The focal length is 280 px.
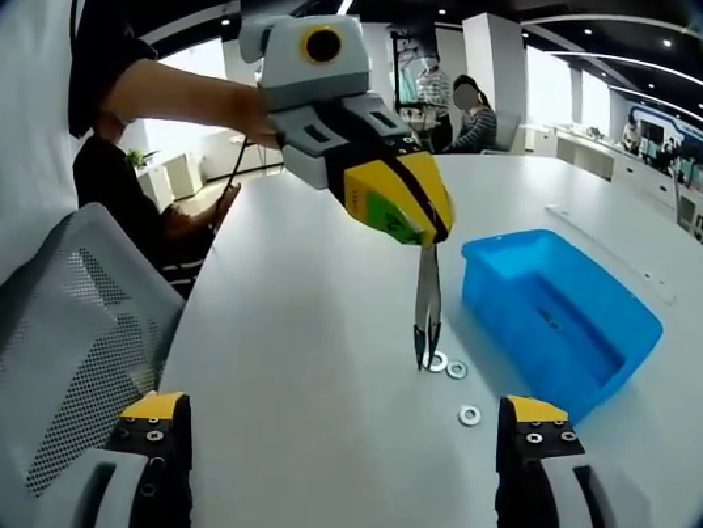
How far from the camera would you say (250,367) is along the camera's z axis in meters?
0.193

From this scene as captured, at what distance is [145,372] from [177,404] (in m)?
0.158

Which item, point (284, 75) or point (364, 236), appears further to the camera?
point (364, 236)

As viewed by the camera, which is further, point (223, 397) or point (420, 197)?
point (223, 397)

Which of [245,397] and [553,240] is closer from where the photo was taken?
[245,397]

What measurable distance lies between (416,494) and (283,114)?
0.781ft

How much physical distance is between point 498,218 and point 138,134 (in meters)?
4.678

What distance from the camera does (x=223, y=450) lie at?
0.133 meters

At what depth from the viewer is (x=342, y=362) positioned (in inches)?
7.63

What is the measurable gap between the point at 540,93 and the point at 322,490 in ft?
18.250

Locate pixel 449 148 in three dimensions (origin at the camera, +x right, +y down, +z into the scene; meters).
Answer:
(0.806, -0.953, 2.040)

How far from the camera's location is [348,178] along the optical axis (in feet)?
0.403

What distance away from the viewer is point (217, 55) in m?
3.027

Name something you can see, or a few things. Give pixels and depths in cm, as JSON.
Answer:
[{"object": "washer", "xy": [439, 363], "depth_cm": 18.3}]

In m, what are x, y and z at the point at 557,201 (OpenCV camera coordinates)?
(0.421, -0.134, 0.443)

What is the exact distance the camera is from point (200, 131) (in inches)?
139.66

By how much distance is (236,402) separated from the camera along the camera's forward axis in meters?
0.165

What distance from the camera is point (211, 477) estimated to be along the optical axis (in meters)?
0.115
